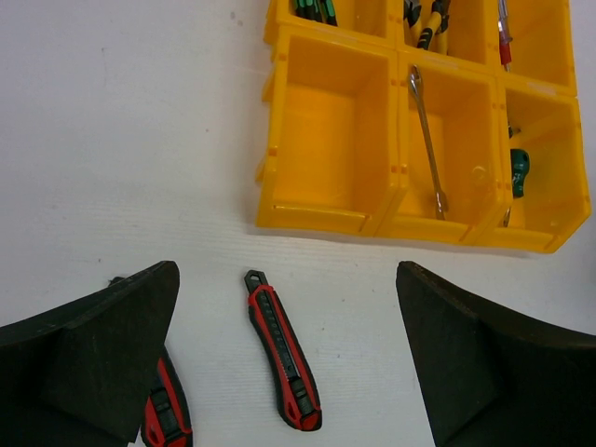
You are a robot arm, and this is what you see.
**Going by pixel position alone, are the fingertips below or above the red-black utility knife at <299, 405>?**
above

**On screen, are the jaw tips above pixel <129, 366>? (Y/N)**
Y

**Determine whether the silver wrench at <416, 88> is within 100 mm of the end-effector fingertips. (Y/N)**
N

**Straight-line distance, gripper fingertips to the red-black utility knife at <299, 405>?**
23 cm

